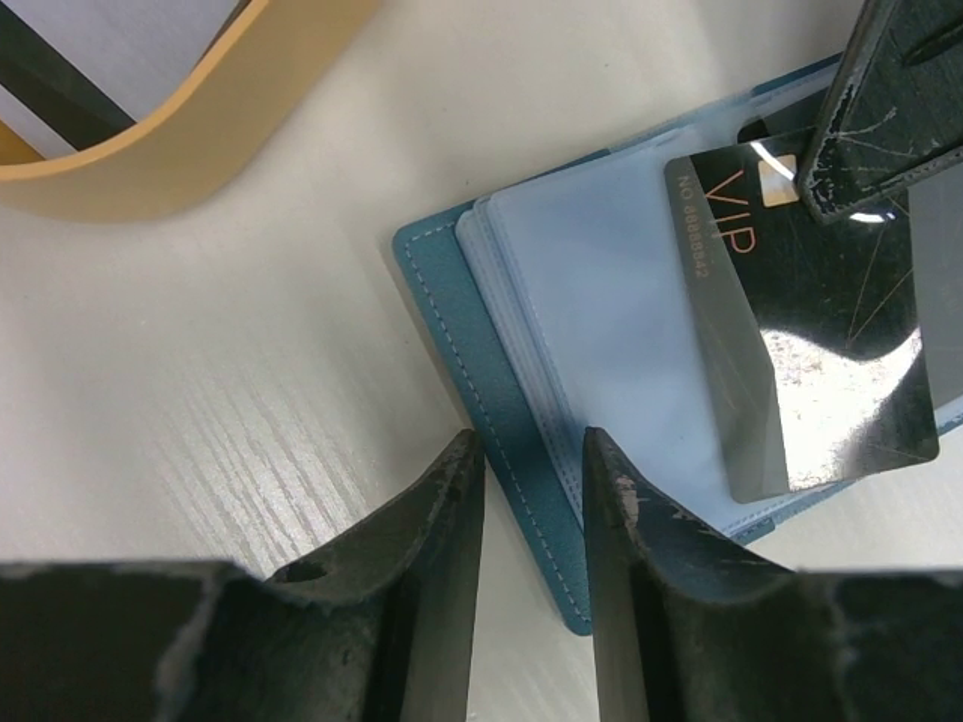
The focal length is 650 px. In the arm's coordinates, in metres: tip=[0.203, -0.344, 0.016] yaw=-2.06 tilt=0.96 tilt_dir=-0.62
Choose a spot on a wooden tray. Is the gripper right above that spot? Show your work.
Wooden tray: pixel (157, 169)
Spot straight below the gripper: (531, 443)
Offset right in the picture ≈ -0.072 m
Offset up in the picture ≈ 0.051 m
Picture right, in the arm's axes = (cos(yaw), sin(yaw)) = (cos(-2.06), sin(-2.06)) = (-0.470, -0.883)
Picture up, in the arm's axes = (-sin(yaw), cos(yaw)) = (0.883, -0.470)
Move = offset right × picture right + offset up × picture up = -0.072 × (-0.470, -0.883) + 0.051 × (0.883, -0.470) = (0.079, 0.040) m
Target = tip + move = (0.203, -0.344) + (0.079, 0.040) = (0.282, -0.304) m
Distance to move = √(0.079² + 0.040²) = 0.089 m
Lined up (within 0.02 m)? 0.089 ≥ 0.02, so no
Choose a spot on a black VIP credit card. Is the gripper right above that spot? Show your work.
Black VIP credit card: pixel (799, 285)
Spot straight below the gripper: (531, 443)
Offset right in the picture ≈ 0.065 m
Offset up in the picture ≈ 0.037 m
Picture right, in the arm's axes = (cos(yaw), sin(yaw)) = (cos(-2.06), sin(-2.06)) = (-0.470, -0.883)
Picture up, in the arm's axes = (-sin(yaw), cos(yaw)) = (0.883, -0.470)
Move = offset right × picture right + offset up × picture up = 0.065 × (-0.470, -0.883) + 0.037 × (0.883, -0.470) = (0.002, -0.075) m
Target = tip + move = (0.203, -0.344) + (0.002, -0.075) = (0.205, -0.419) m
Distance to move = √(0.002² + (-0.075)²) = 0.075 m
Lined up (within 0.02 m)? 0.075 ≥ 0.02, so no
